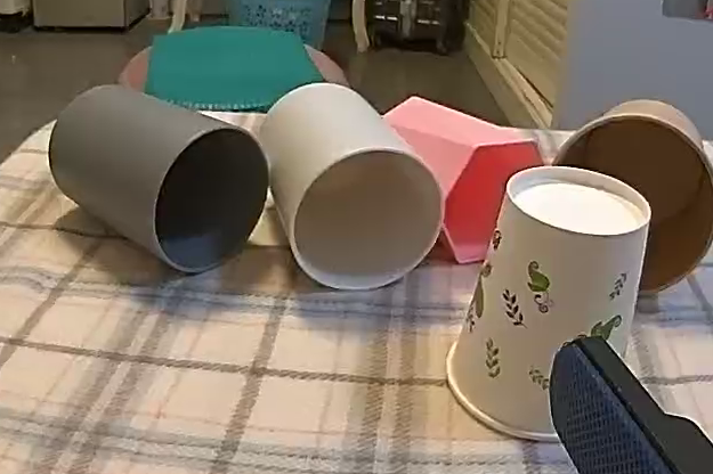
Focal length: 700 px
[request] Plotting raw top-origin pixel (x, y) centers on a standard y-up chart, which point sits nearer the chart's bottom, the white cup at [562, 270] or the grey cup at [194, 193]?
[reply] The grey cup.
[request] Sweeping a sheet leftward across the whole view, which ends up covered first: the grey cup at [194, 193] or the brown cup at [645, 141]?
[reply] The brown cup.
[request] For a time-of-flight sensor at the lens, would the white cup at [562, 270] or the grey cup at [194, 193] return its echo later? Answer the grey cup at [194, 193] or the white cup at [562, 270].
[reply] The grey cup.
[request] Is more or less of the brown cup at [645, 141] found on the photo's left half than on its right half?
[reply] Less.
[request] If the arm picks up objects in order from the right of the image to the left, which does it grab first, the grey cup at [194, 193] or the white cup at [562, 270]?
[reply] The white cup.
